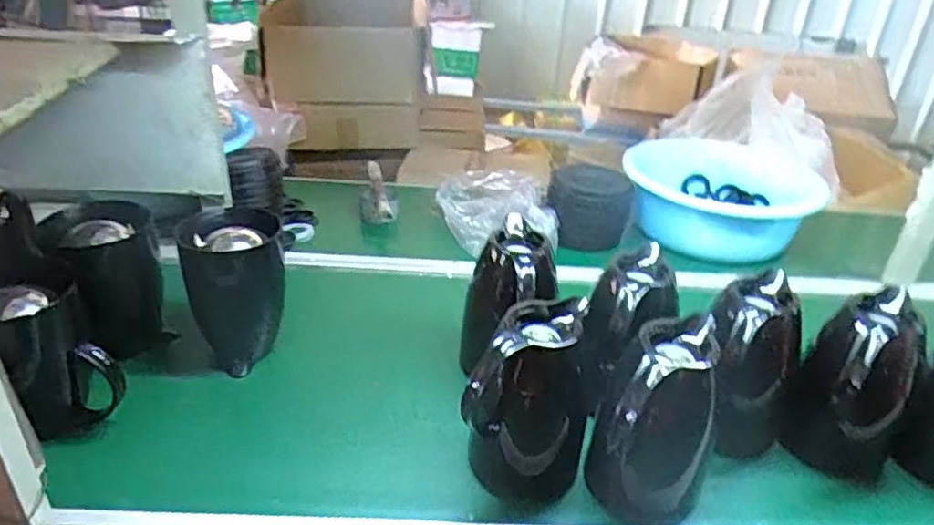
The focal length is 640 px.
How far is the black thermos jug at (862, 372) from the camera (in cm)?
74.9
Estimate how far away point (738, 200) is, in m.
1.24
